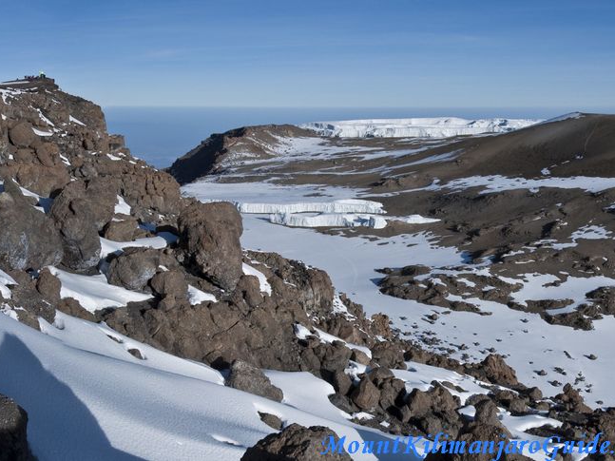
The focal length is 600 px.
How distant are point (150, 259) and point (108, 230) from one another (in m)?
2.38

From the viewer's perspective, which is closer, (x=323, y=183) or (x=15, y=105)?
(x=15, y=105)

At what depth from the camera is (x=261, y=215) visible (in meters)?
52.1

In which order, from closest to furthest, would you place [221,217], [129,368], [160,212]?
[129,368] → [221,217] → [160,212]

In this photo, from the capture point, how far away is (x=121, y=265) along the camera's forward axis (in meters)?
14.8

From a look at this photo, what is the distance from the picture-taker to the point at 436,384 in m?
15.7

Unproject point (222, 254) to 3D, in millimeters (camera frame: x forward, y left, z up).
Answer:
(16105, 2284, -641)

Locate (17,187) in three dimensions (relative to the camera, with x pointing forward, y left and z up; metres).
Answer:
(15.53, 7.65, 1.13)

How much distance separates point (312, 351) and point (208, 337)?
9.53 ft

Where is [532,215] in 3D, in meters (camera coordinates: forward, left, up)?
(42.38, -15.62, 1.06)

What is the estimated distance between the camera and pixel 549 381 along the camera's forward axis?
2216cm

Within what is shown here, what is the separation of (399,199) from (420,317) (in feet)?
81.5

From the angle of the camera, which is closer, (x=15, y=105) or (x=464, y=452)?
(x=464, y=452)

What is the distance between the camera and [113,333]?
1277 centimetres

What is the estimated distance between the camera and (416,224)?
4542 cm

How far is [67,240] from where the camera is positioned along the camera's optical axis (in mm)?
14568

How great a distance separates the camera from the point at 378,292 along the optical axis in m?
33.0

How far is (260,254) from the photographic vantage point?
897 inches

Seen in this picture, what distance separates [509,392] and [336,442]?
1183 centimetres

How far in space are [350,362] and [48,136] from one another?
1506 cm

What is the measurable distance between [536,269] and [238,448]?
28.9 m

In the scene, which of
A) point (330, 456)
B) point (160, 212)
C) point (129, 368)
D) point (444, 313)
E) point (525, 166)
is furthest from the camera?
point (525, 166)

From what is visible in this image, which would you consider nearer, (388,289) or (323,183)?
(388,289)
